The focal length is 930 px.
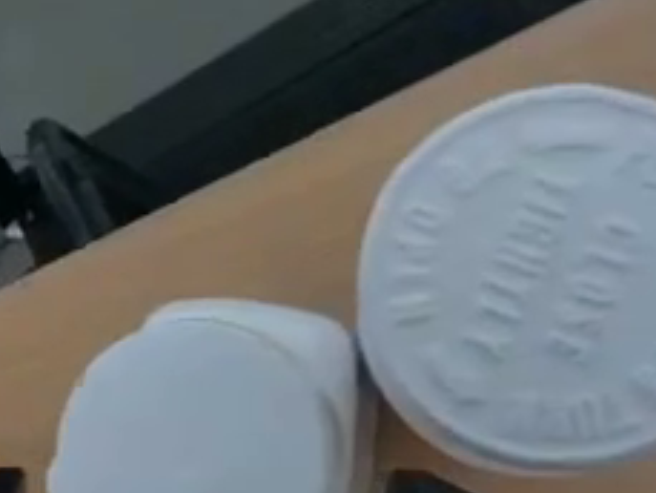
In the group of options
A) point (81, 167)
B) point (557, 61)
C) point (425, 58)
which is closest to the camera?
point (557, 61)

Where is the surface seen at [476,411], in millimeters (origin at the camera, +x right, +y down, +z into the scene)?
(16, 19, 109)

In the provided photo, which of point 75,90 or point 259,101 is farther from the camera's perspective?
point 75,90

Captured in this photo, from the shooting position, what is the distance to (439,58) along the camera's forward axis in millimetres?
731

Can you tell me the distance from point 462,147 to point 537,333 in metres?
0.023

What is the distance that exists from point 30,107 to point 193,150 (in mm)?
664

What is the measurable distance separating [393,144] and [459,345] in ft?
0.336

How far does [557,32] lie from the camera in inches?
8.10

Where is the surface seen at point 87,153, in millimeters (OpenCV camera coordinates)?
(-98, -38, 372)

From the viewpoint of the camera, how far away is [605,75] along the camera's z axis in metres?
0.202

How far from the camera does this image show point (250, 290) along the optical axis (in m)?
0.207

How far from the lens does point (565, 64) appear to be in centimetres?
20.4

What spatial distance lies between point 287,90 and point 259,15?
1.849ft

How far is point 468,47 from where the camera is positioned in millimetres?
730

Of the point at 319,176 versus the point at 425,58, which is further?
the point at 425,58

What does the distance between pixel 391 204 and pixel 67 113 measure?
126.1 centimetres

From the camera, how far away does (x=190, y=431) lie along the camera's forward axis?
12.2 cm

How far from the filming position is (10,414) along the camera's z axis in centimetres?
21.2

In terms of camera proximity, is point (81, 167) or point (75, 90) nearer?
point (81, 167)

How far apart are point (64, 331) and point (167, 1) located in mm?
1159

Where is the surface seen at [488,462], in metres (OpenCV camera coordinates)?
(0.018, 0.025, 0.110)

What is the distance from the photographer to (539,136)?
0.109m

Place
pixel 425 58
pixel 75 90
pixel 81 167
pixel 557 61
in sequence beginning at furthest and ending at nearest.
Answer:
pixel 75 90 → pixel 425 58 → pixel 81 167 → pixel 557 61
